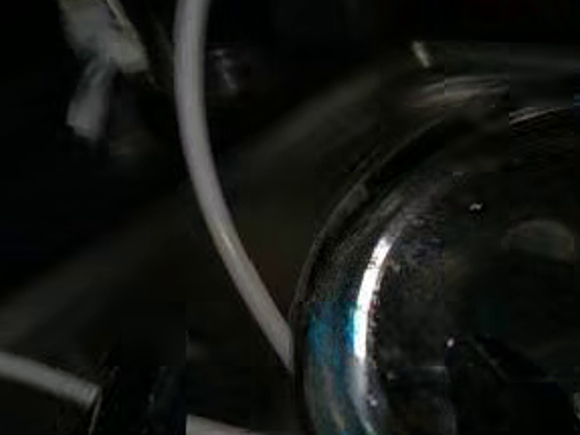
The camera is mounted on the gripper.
Taking depth into account, the spot at (516,237) and the bowl at (572,330) are 1.8 centimeters apart.
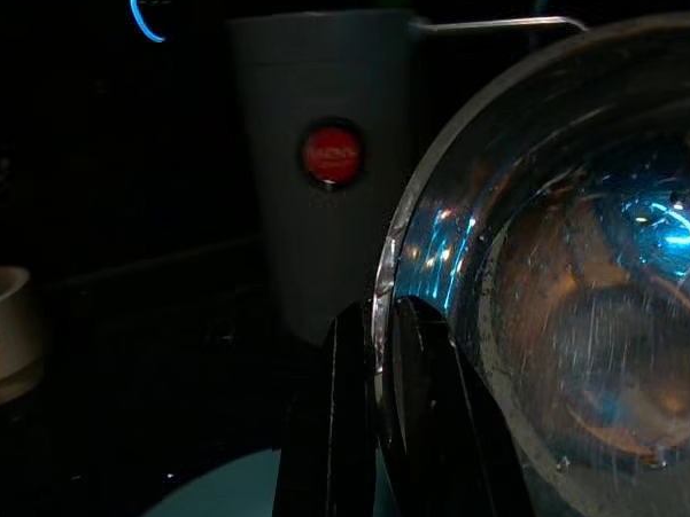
Taking depth into account, the spot at (380,338) and the tall grey cup at (324,159) are 23.1 centimeters apart.
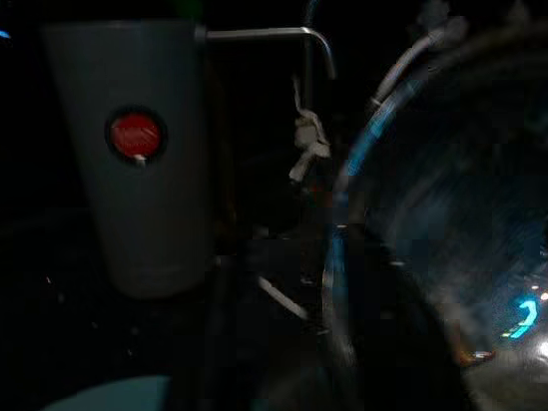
Taking depth into account, the spot at (468,75) and the spot at (519,349) are 11.3 centimeters apart.
